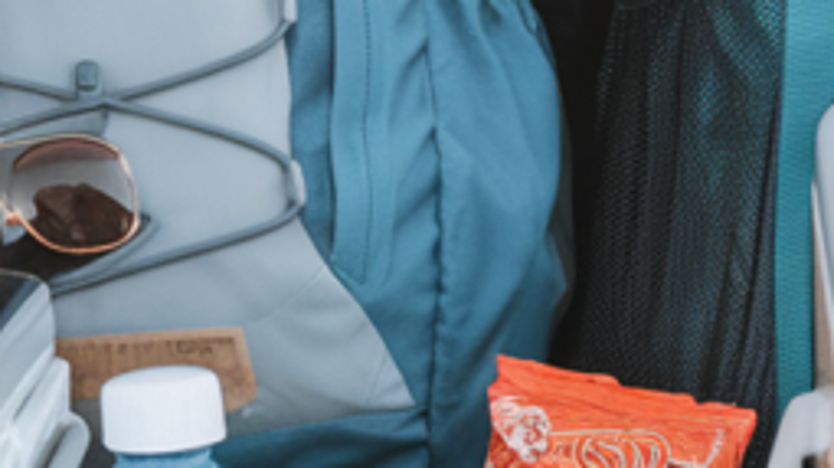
what is distance of the sunglasses to the camera
Answer in m. Somewhere near 1.58 m.
How far is the orange snack package from where the picture was taken? Answer in m. Maybe 1.55 m.
How far away from the viewer does the spot at <263, 158> sit? Answer in m. 1.61 m from the camera.
Estimate how far from the lens the spot at <737, 178> is. Answer in m. The depth is 1.65 m.
For this image, determine the depth of the spot at <237, 162>. Answer in m. 1.61 m or so.
Please give distance of the sunglasses at <21, 201> from the orange snack package at <609, 433>. Answer in m. It's about 0.27 m.
